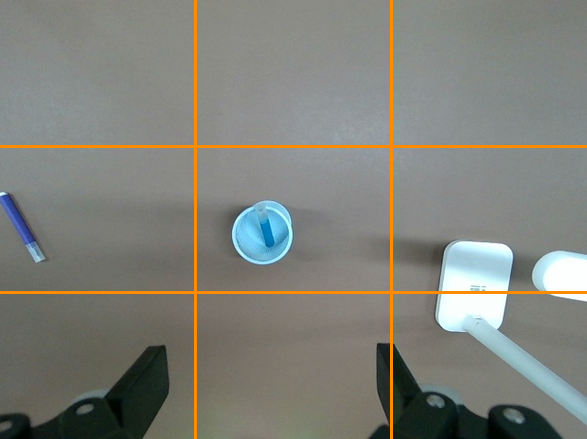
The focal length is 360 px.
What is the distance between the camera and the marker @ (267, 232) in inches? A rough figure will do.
23
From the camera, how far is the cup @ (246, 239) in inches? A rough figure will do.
23
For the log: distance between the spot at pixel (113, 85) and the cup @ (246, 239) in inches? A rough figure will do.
13
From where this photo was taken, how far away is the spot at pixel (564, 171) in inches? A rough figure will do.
24
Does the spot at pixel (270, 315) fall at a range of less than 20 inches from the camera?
No
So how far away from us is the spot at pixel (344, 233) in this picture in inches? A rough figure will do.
24
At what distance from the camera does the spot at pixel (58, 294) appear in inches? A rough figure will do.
25
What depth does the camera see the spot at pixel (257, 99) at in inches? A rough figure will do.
23
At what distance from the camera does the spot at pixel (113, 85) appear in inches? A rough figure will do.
23
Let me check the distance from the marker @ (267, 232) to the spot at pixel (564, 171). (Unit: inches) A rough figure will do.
20
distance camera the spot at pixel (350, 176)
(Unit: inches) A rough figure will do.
24
